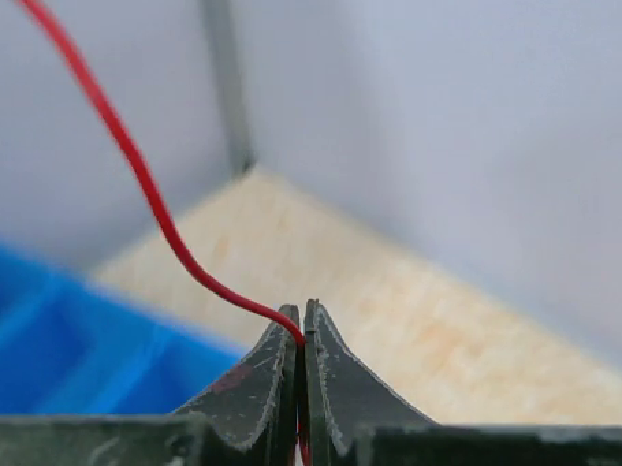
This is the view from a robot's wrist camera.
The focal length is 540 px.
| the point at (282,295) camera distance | 0.709 meters |
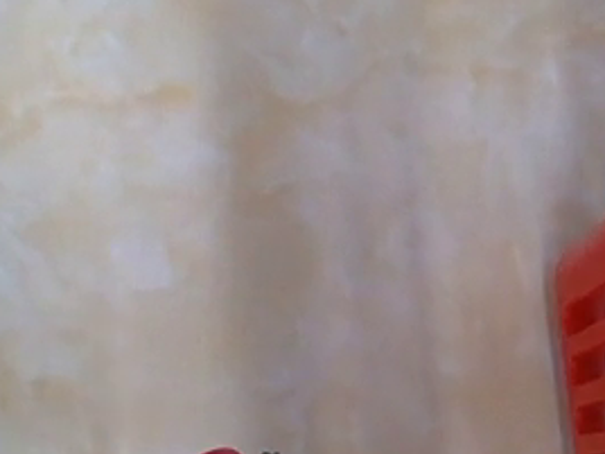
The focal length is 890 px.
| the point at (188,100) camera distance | 0.274 meters |
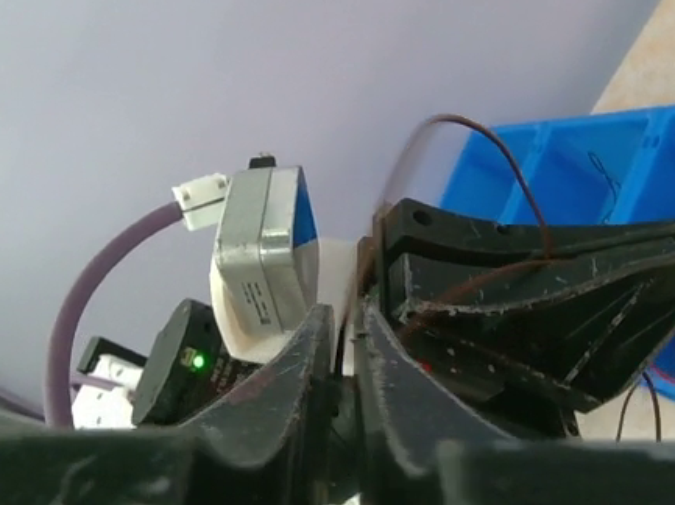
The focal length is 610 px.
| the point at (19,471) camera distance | 0.033 meters |
